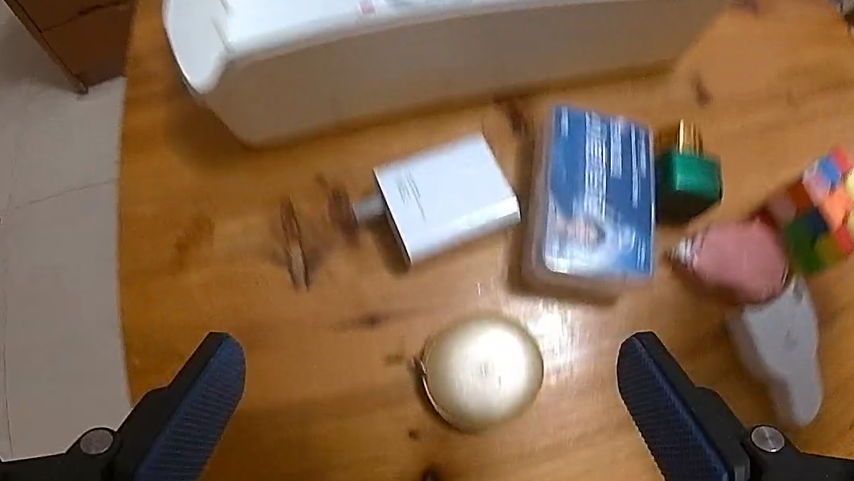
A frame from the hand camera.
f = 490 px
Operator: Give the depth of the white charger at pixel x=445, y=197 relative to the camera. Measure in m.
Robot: 0.211 m
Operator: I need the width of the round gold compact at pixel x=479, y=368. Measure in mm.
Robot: 51 mm
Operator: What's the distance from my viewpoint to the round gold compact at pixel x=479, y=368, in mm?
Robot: 193 mm
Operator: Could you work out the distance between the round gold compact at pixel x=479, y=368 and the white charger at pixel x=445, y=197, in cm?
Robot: 7.5 cm
